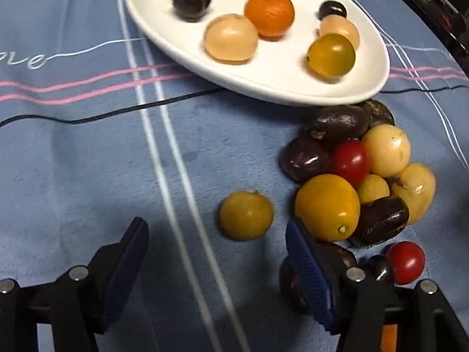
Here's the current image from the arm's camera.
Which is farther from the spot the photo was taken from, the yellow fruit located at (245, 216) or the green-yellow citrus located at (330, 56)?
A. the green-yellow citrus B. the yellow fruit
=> A. the green-yellow citrus
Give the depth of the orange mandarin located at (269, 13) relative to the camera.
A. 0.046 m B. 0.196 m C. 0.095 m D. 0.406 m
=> B. 0.196 m
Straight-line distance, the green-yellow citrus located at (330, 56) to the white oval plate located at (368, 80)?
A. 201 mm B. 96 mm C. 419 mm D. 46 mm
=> D. 46 mm
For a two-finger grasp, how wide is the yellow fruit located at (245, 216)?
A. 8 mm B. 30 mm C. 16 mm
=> B. 30 mm
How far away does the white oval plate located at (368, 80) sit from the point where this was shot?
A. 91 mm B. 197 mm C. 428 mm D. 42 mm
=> B. 197 mm
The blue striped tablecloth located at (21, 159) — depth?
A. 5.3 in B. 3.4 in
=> A. 5.3 in
